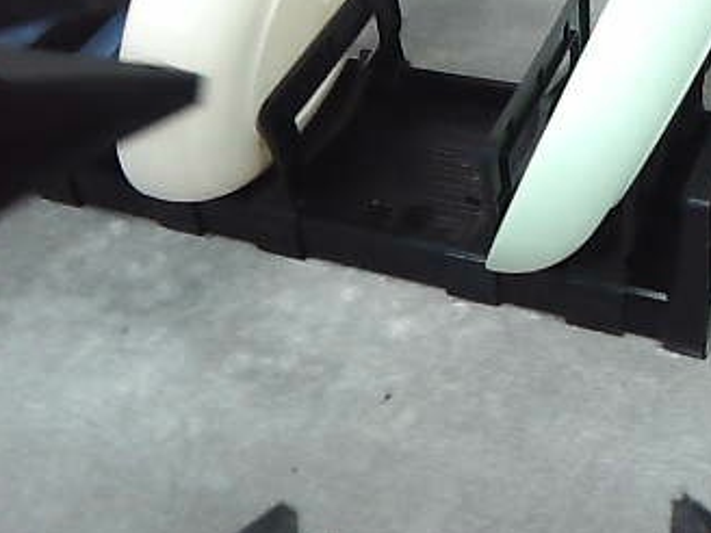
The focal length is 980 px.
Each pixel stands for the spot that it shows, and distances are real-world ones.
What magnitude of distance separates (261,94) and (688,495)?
0.21 metres

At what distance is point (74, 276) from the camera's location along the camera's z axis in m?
0.45

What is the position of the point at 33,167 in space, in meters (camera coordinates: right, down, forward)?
(-0.090, -0.028, 0.293)

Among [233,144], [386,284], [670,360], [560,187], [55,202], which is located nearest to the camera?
[560,187]

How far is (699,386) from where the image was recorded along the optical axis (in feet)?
1.10

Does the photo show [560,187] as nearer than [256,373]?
Yes

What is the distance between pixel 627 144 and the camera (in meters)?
0.26

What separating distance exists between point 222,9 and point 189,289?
0.468 ft

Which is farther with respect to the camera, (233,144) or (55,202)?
(55,202)

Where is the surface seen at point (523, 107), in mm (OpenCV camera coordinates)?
(61, -58, 352)

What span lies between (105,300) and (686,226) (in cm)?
25.2

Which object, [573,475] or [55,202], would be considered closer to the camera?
[573,475]

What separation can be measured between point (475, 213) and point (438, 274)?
3.8 centimetres

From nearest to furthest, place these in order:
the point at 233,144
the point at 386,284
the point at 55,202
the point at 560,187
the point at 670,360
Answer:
the point at 560,187, the point at 670,360, the point at 233,144, the point at 386,284, the point at 55,202

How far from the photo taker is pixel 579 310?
36.1 cm

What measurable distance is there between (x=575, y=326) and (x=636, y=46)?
0.491ft

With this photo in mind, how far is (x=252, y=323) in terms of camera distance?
0.41 meters

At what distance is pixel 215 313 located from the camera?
417 millimetres

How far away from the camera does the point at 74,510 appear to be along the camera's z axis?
1.201ft

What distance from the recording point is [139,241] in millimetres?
458

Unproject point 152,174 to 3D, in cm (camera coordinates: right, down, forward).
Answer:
(-7.2, -3.3, 36.9)

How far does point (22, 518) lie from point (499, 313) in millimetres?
190

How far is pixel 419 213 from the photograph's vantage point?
419 mm
